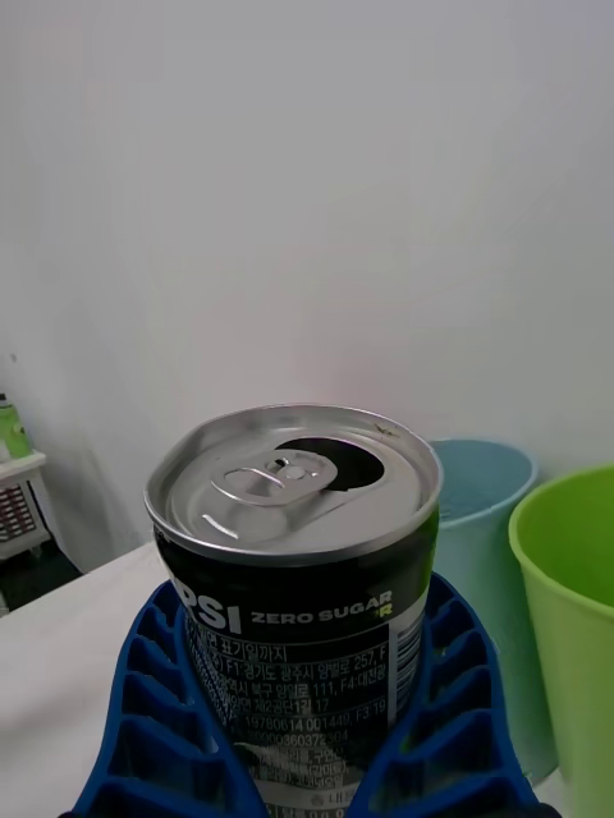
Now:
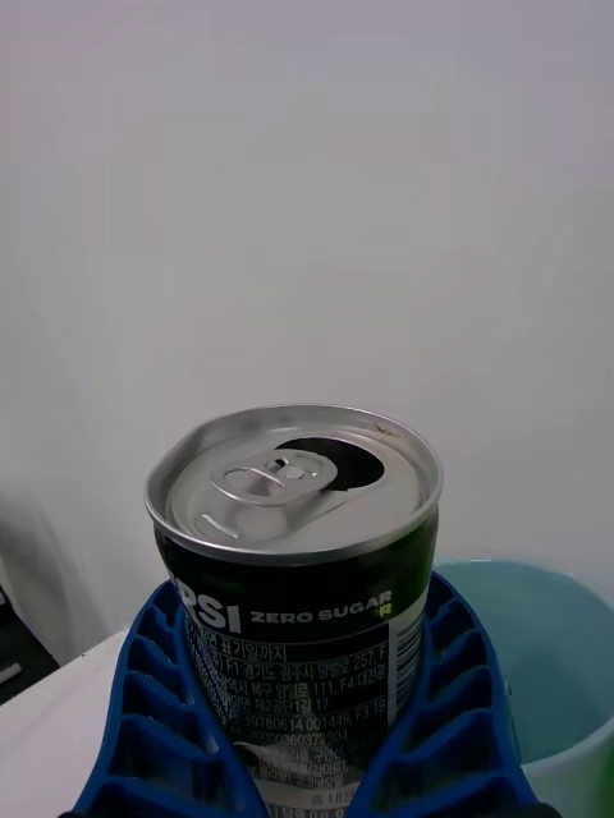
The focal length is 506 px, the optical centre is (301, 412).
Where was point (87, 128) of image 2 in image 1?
[150, 96]
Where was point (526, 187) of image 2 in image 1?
[484, 147]
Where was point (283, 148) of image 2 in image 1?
[311, 116]
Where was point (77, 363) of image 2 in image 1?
[133, 304]
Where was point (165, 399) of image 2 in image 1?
[210, 331]
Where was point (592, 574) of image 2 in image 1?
[529, 444]
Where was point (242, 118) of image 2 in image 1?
[279, 91]
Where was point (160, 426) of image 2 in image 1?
[205, 355]
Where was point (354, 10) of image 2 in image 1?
[366, 8]
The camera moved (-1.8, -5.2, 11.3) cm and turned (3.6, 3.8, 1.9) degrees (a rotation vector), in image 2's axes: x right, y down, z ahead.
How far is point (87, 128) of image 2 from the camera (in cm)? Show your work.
Same point in image 1: (150, 96)
Lens distortion: too large to triangulate
Depth by eye ≈ 55.1 cm
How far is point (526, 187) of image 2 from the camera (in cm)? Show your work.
Same point in image 1: (484, 147)
Lens distortion: small
Without the rotation = (484, 147) rotated by (-3.6, -3.8, -1.9) degrees = (434, 186)
Shift in x = 434 − 526 = -92 px
Pixels from centre = 434 − 301 = 133 px
Depth = (focal length × move right − pixels from centre × move ahead) / shift = (506 × (-1.8) − 133 × 11.3) / (-92) = (-910.8 − 1502.9) / (-92) = -2413.7 / (-92) = 26.2 cm
